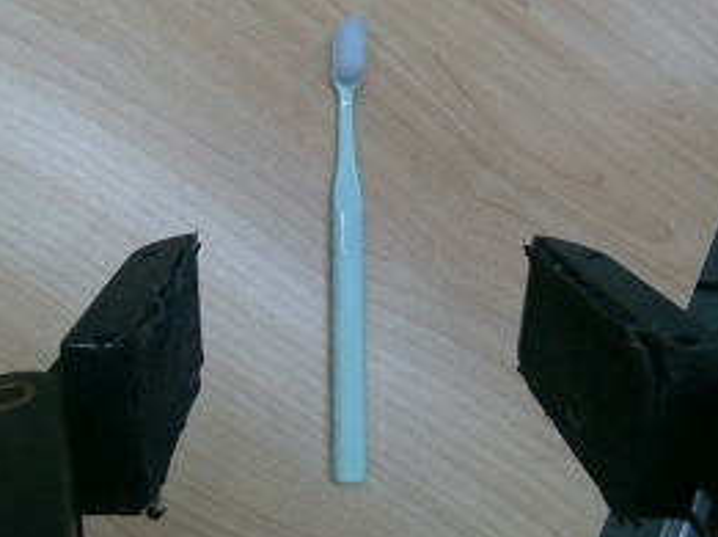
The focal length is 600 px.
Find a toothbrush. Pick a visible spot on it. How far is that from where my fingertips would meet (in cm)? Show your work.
Where the fingertips would meet: pixel (356, 285), depth ≈ 11.2 cm
Toothbrush: pixel (347, 389), depth ≈ 22.3 cm
Forward = object depth - fingertip depth = 22.3 - 11.2 = 11.1 cm
Right of the fingertips ≈ 0.6 cm
Down from the fingertips ≈ 4.7 cm
Straight-line distance = √(forward² + right² + down²) = √(11.1² + 0.6² + 4.7²) = 12.1 cm
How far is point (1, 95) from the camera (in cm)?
22.4
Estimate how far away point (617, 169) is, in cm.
28.4
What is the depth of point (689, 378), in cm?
6.8
